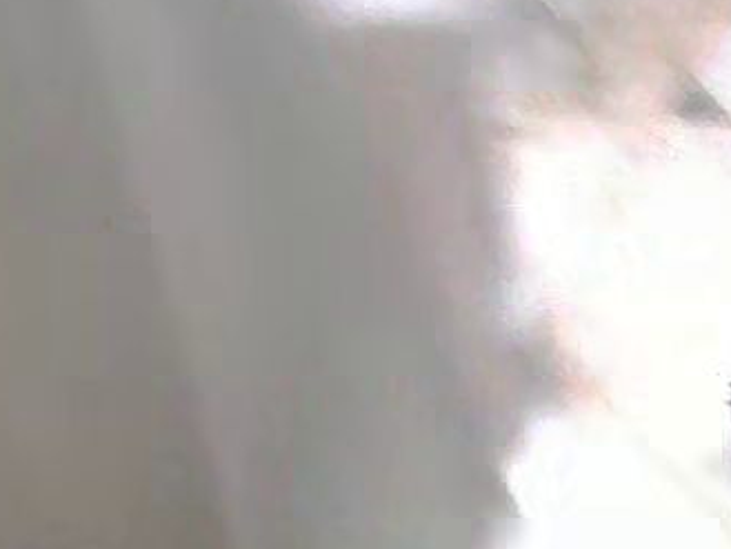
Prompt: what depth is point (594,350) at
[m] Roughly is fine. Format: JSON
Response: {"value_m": 0.79}

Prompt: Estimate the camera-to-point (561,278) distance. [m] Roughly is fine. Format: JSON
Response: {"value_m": 0.81}

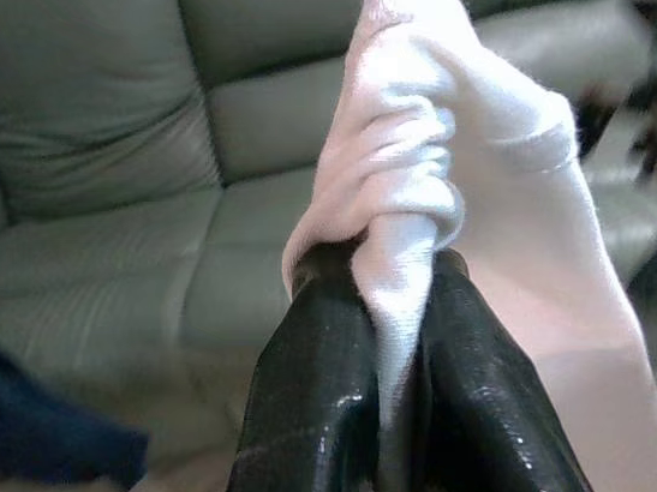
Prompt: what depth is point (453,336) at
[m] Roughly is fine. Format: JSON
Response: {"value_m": 0.06}

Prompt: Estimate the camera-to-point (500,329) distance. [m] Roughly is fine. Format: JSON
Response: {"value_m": 0.06}

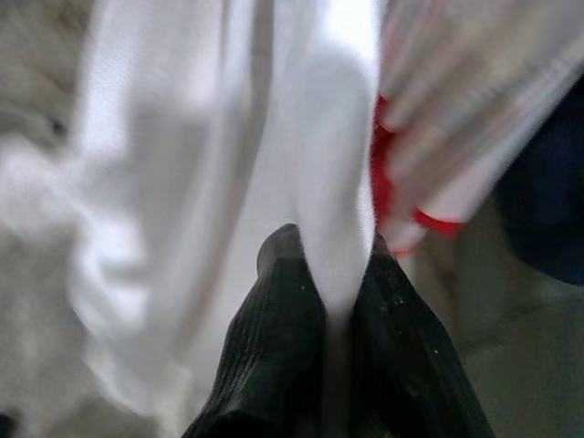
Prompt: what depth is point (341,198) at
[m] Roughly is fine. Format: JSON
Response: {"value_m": 0.06}

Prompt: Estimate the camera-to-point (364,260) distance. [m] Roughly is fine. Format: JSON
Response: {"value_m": 0.06}

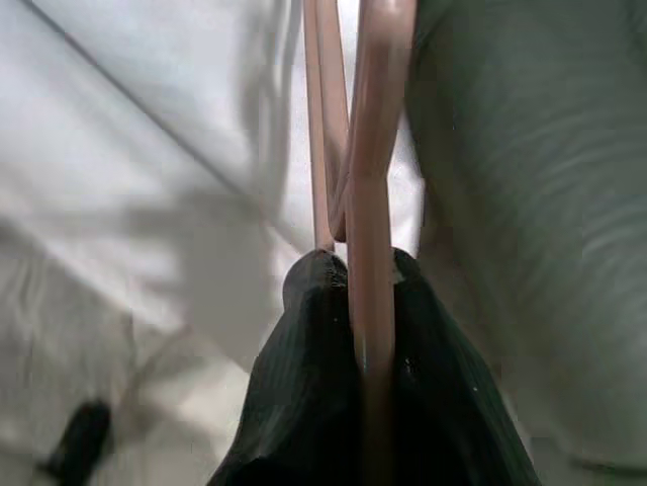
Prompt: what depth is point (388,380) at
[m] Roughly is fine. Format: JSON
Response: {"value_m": 0.06}

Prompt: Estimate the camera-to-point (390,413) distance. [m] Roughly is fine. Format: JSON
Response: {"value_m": 0.06}

